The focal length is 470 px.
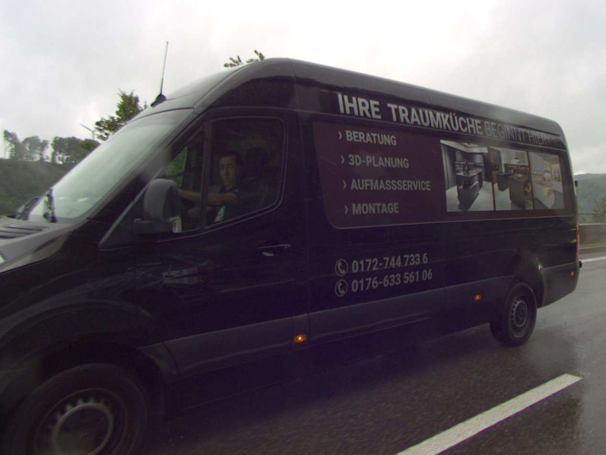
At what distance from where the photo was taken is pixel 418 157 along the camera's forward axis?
405 cm

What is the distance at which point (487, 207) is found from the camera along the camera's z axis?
15.1ft

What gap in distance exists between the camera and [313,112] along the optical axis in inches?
135

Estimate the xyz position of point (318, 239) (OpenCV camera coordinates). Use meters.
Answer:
(0.11, 0.08, 3.30)

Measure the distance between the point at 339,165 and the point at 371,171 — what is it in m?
0.42

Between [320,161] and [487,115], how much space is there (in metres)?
2.22

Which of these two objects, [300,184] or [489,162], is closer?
[300,184]

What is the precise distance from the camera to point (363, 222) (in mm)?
3648

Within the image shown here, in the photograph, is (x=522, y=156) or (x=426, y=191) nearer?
(x=426, y=191)

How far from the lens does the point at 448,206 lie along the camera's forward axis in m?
4.26

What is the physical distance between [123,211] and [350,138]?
65.9 inches

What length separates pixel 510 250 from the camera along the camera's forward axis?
463 centimetres

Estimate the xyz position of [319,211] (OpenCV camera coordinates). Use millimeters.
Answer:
(120, -114, 3375)

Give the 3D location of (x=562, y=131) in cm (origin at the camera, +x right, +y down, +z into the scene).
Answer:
(327, -116, 567)

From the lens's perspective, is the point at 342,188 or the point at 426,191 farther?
the point at 426,191

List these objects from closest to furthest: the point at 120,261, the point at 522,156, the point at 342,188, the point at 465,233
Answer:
the point at 120,261 < the point at 342,188 < the point at 465,233 < the point at 522,156

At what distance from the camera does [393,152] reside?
3.85 m

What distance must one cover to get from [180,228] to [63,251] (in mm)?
606

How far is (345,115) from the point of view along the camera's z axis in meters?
3.57

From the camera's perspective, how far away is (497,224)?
182 inches

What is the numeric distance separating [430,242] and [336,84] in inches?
59.8

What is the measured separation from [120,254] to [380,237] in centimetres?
181

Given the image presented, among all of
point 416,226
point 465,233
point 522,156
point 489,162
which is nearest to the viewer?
point 416,226
